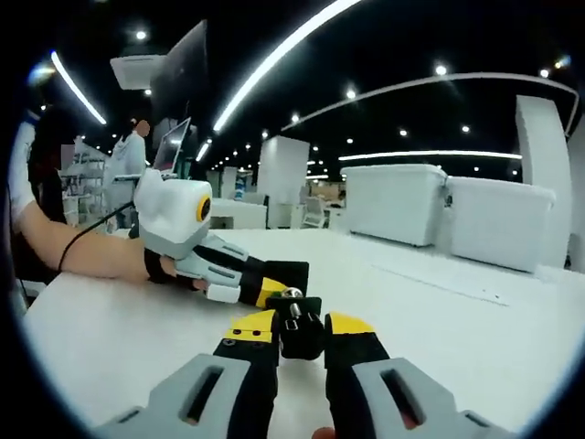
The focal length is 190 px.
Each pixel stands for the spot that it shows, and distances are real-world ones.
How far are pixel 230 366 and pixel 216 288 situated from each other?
11.7 centimetres

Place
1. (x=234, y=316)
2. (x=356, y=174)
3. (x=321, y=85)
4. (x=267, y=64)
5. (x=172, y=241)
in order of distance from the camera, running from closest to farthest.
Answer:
(x=172, y=241) → (x=234, y=316) → (x=356, y=174) → (x=267, y=64) → (x=321, y=85)

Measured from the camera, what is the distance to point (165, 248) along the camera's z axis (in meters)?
0.140

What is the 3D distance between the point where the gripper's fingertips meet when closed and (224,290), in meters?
0.090

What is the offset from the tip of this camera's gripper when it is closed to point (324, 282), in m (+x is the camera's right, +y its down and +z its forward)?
(0.022, 0.041, 0.157)

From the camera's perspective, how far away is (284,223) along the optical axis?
3885 millimetres

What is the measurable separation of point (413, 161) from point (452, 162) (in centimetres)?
108.8

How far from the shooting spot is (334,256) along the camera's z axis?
1.399ft

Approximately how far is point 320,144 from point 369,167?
4993mm

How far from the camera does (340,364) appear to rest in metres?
0.056

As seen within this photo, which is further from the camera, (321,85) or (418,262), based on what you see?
(321,85)

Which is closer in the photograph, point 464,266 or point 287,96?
point 464,266

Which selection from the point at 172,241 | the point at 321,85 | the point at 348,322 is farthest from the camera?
the point at 321,85

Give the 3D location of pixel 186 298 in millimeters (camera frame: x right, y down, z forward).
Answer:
(-136, 92, 180)

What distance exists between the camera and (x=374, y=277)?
31.0 cm

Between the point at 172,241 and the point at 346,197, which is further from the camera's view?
the point at 346,197

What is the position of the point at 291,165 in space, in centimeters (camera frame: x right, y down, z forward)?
(-30.5, -138.3, 477.4)

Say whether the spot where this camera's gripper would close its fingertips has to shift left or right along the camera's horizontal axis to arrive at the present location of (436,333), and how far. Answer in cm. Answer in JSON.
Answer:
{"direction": "right", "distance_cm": 12.9}

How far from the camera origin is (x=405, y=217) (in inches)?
23.42

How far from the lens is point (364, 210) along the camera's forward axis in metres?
0.741

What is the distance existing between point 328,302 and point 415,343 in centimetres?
11.8

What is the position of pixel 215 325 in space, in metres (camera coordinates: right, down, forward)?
(-0.083, 0.100, 0.148)

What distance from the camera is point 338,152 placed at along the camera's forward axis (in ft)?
16.760

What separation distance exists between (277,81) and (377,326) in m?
3.651

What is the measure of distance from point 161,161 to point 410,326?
1010mm

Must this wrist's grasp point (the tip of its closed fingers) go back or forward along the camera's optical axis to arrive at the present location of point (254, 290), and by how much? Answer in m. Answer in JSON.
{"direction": "forward", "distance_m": 0.043}

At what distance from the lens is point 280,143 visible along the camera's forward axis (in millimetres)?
4596
